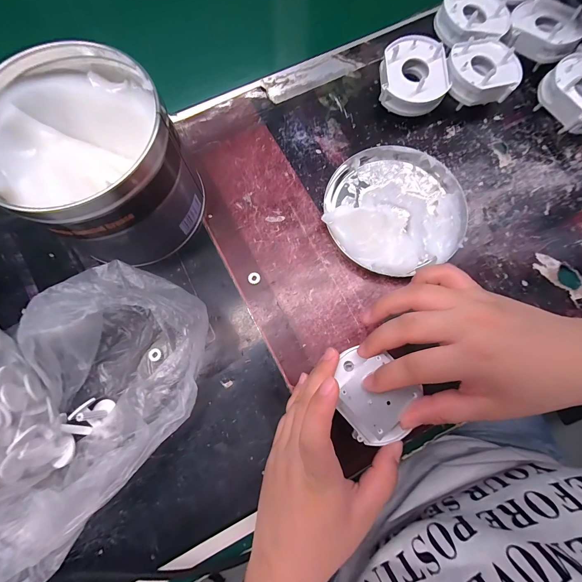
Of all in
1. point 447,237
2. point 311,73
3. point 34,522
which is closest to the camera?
point 34,522

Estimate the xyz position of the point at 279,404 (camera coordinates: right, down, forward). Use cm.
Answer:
(-1.0, 9.4, 24.4)

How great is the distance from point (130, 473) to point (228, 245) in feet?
0.624

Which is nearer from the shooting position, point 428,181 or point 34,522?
point 34,522

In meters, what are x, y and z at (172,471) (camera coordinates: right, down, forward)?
(-0.094, 0.143, 0.233)

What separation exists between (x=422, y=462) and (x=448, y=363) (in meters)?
0.233

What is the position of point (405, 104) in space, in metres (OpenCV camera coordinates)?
(0.110, -0.178, 0.288)

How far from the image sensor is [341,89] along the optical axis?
32.3 centimetres

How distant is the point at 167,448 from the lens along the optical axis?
23.7cm

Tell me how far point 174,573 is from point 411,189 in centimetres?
36.5

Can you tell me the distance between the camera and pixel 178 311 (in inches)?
7.48

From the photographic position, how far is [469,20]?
0.296 metres

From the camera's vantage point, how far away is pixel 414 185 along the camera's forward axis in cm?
29.3

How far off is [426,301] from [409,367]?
45 millimetres

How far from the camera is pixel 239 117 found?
313mm

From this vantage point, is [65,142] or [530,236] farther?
[530,236]

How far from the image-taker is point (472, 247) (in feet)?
0.911

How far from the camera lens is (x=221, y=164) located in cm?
29.8

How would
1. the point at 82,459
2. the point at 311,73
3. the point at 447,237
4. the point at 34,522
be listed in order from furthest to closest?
the point at 311,73 > the point at 447,237 > the point at 82,459 > the point at 34,522

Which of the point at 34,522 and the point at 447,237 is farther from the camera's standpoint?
the point at 447,237

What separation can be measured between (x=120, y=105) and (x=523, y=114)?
1.264 ft

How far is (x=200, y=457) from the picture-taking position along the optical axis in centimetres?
23.6

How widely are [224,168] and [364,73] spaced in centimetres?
18.8
